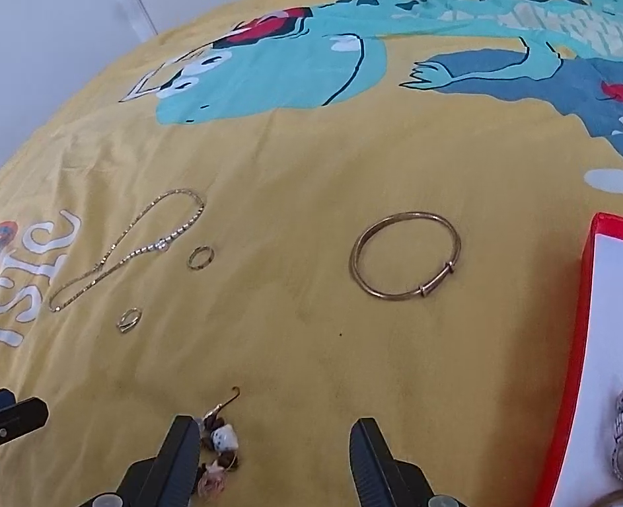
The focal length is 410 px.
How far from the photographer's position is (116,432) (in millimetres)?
203

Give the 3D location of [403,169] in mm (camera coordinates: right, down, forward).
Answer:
(68, -63, 293)

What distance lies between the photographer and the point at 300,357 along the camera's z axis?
21.2cm

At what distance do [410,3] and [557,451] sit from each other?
699mm

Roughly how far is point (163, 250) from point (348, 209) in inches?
5.76

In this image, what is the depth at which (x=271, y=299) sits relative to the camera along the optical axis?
0.803 feet

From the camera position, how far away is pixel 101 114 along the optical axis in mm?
614

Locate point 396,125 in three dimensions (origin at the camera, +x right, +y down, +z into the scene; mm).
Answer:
(73, -110, 332)

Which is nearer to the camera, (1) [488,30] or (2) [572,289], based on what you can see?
(2) [572,289]

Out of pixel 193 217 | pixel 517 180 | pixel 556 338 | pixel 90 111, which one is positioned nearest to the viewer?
pixel 556 338

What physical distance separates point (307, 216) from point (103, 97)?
0.656 metres

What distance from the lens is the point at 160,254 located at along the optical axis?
30.6cm

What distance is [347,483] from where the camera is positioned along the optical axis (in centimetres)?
15.8

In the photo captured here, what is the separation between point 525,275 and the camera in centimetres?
20.8

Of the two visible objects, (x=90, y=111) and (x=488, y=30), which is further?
(x=90, y=111)

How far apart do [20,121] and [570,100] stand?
1.872 m

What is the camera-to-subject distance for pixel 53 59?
150.5cm

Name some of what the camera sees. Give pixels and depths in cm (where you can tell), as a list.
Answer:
- red tray (575, 389): 13.3 cm
- beaded bracelet (221, 455)
